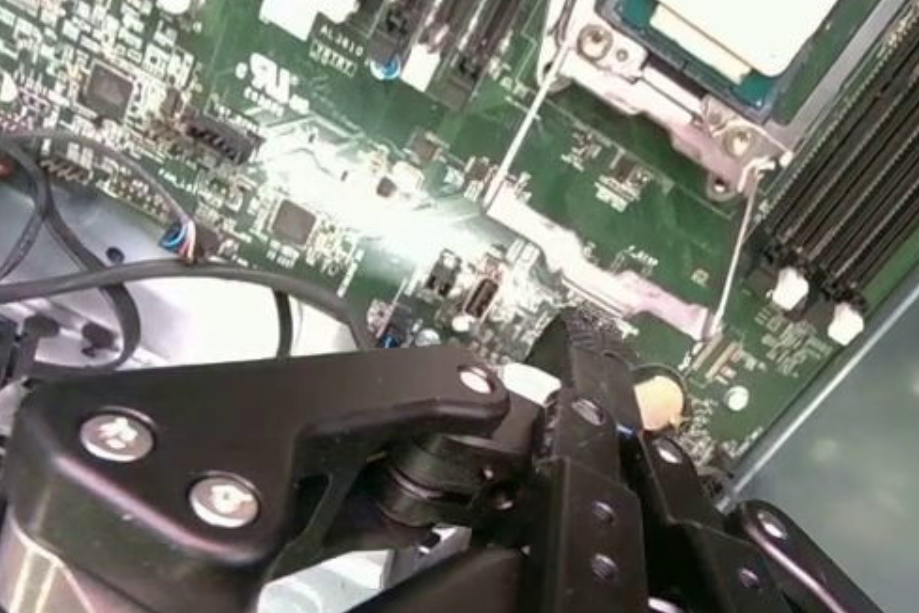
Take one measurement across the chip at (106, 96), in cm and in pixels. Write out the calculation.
True size ≈ 1.3 cm
Edges: (99, 115), (116, 71)
Size in pixels = √((116 - 99)² + (115 - 71)²) = 47 px
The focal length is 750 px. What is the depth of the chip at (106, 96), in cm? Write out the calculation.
Depth = focal length × true size / size in pixels = 750 × 1.3 / 47 = 20.7 cm
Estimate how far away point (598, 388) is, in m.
0.143
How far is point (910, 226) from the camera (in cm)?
21.0
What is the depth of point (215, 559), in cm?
6.5
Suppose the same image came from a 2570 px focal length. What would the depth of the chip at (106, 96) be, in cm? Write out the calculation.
Depth = focal length × true size / size in pixels = 2570 × 1.3 / 47 = 71.1 cm
